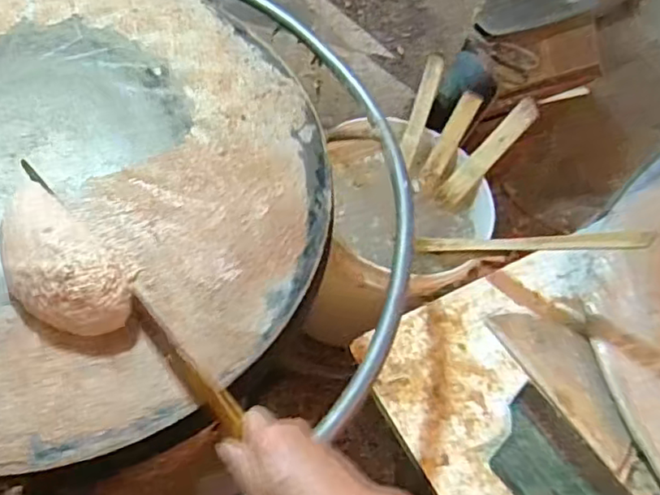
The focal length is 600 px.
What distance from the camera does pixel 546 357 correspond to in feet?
2.759

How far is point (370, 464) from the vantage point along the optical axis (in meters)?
1.173

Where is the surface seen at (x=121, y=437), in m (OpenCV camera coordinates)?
(-0.174, 0.157, 0.479)

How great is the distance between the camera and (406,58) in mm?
1080

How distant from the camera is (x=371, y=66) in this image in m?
1.095

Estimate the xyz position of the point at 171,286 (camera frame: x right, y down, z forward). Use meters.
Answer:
(-0.153, 0.036, 0.558)

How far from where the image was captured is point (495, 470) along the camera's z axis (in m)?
0.759

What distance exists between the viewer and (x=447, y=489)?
28.96 inches

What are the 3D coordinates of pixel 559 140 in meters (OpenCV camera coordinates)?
(0.641, -0.317, 1.920)

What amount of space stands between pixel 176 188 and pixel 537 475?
52.4cm

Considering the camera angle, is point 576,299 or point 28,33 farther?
point 576,299

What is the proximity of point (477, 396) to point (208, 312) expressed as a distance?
40.5cm

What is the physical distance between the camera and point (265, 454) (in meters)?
0.437

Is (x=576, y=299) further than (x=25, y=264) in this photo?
Yes

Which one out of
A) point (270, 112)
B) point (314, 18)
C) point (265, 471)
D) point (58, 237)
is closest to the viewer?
point (265, 471)

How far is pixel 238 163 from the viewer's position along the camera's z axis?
64.7cm

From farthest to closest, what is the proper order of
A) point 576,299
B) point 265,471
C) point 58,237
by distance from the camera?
point 576,299 → point 58,237 → point 265,471

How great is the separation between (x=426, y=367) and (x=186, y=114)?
1.424 ft

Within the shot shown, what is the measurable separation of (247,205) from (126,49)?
266 mm

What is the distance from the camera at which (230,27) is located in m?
0.759

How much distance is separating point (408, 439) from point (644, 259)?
1.381 feet

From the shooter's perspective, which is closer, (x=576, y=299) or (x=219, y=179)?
(x=219, y=179)

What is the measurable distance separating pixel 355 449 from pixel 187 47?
805 millimetres
